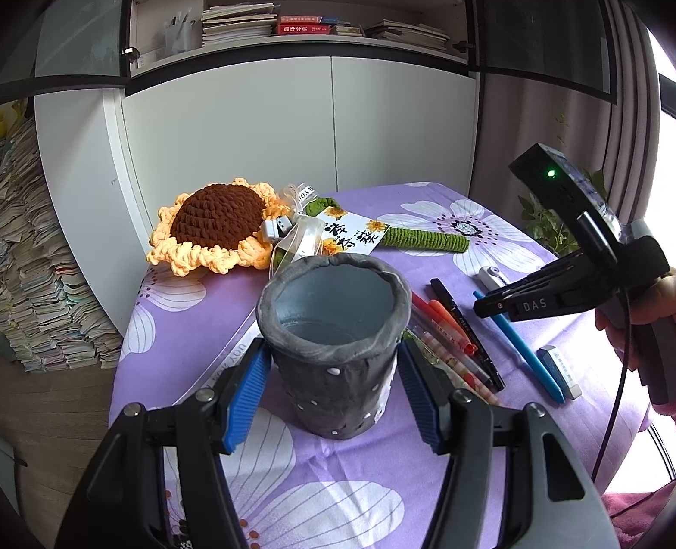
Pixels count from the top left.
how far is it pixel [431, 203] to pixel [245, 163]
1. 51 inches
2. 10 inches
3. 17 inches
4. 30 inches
3
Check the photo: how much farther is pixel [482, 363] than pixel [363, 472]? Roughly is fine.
2 inches
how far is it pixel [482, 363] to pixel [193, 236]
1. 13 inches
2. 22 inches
1
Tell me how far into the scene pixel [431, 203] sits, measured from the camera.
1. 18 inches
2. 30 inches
1
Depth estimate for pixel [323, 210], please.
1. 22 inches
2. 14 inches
2
